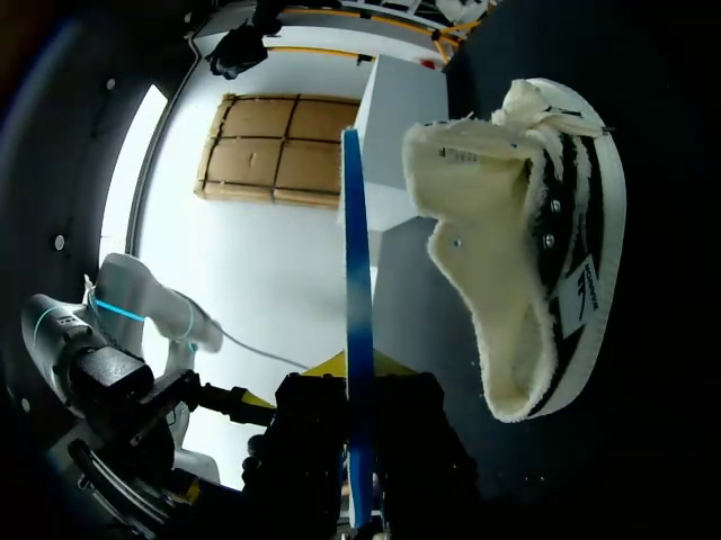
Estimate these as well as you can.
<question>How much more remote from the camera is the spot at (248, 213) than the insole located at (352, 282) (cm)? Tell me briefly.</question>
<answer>by 134.7 cm</answer>
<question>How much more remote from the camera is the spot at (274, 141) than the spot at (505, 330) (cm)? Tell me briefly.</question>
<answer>by 118.5 cm</answer>
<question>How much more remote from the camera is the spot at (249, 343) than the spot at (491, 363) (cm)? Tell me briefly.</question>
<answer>by 133.4 cm</answer>
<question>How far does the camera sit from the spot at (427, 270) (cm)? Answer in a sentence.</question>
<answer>Its depth is about 38.4 cm.</answer>
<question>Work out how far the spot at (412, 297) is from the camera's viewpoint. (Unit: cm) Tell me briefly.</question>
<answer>Around 42.9 cm.</answer>
